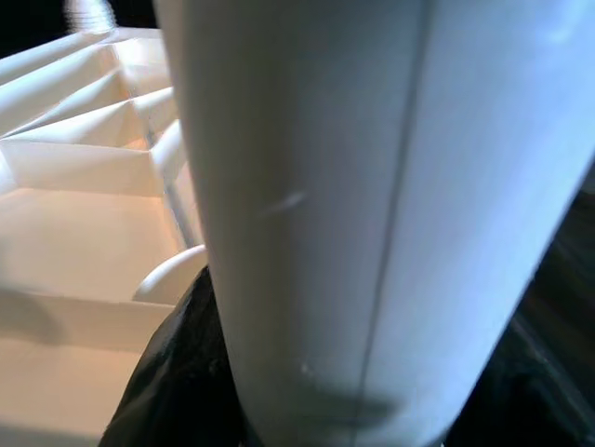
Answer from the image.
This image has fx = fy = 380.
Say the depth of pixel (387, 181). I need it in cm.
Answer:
4.7 cm from the camera.
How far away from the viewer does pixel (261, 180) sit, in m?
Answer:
I'd say 0.049 m.
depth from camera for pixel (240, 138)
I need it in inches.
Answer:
1.9 in from the camera.
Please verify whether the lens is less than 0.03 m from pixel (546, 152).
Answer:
No
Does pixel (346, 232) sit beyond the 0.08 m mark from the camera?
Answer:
No
